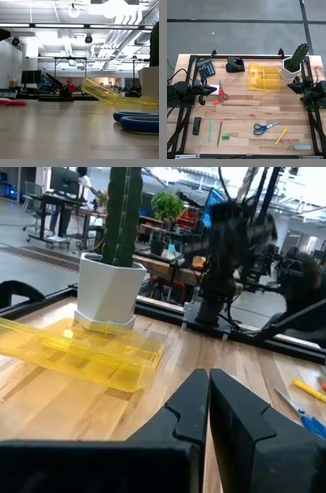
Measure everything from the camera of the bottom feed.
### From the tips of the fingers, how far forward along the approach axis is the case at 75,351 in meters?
0.293

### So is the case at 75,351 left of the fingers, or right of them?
left

